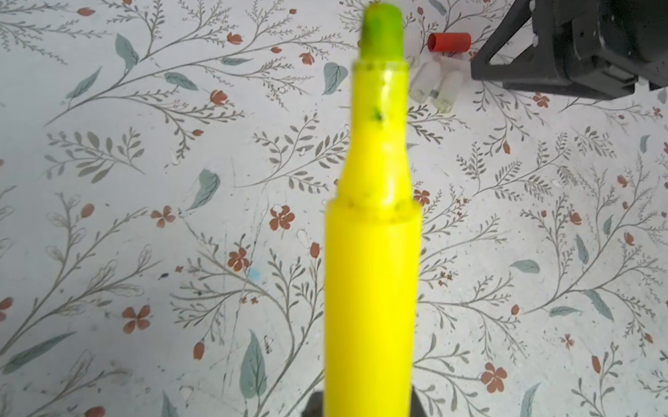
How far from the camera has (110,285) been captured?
0.213 metres

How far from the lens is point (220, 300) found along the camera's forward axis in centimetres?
22.2

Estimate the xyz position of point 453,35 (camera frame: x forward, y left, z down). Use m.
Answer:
(0.330, -0.110, -0.150)

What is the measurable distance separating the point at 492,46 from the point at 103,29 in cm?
27.1

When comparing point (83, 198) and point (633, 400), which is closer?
point (83, 198)

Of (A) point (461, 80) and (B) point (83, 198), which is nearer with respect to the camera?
(B) point (83, 198)

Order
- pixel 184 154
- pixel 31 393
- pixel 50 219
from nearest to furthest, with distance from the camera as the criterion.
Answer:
1. pixel 31 393
2. pixel 50 219
3. pixel 184 154

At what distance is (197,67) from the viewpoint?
0.274 meters

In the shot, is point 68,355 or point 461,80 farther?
point 461,80

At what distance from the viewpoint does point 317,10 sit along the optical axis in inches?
12.67

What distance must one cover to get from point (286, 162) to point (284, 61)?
0.084 m

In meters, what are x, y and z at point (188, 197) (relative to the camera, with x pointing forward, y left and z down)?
(0.239, 0.088, -0.007)

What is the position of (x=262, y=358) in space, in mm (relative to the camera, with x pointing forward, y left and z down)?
(215, 39, 78)

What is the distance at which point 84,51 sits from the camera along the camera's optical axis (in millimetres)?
260

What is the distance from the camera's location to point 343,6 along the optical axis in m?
0.331

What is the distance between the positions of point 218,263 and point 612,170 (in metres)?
0.358

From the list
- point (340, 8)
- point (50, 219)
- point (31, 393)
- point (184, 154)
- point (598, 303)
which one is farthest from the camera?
point (340, 8)

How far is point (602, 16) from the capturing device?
6.82 inches

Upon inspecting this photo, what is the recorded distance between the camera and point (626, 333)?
0.894ft

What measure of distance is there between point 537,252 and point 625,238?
0.329ft

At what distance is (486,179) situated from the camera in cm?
29.7

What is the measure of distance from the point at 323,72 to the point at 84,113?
0.529ft

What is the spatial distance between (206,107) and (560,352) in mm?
296
